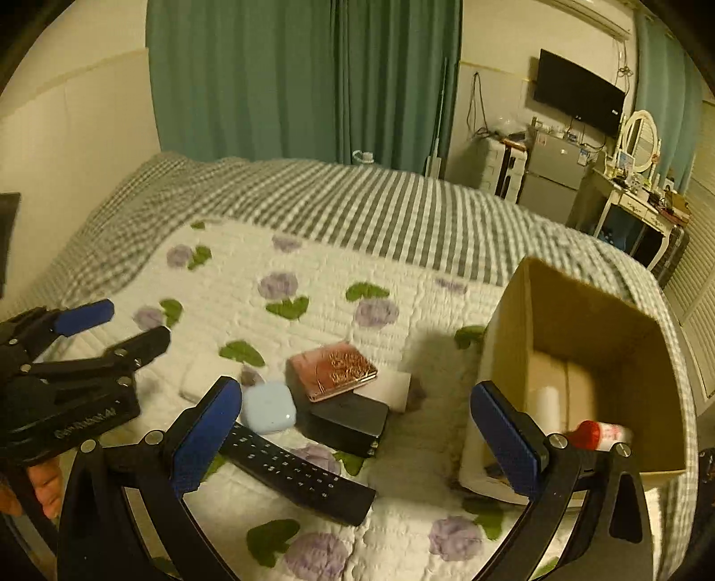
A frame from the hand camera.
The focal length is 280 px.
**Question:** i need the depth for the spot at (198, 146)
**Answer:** The photo places the spot at (198, 146) at a depth of 919 mm.

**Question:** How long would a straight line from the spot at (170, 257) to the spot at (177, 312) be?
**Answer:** Straight-line distance, the spot at (170, 257) to the spot at (177, 312): 104 mm.

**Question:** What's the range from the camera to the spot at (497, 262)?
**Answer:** The depth of the spot at (497, 262) is 364 mm.

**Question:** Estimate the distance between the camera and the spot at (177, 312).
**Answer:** The range from the camera to the spot at (177, 312) is 280 mm.

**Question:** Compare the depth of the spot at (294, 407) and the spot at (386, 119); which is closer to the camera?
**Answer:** In this photo, of the spot at (294, 407) and the spot at (386, 119), the one closer to the camera is the spot at (294, 407).

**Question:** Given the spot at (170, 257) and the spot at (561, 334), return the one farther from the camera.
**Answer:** Between the spot at (170, 257) and the spot at (561, 334), the greater distance from the camera belongs to the spot at (170, 257).

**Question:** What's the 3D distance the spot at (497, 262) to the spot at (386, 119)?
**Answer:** The straight-line distance between the spot at (497, 262) and the spot at (386, 119) is 2001 mm.

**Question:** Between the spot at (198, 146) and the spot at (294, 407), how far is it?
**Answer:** Measured point to point, the spot at (294, 407) and the spot at (198, 146) are 1209 mm apart.

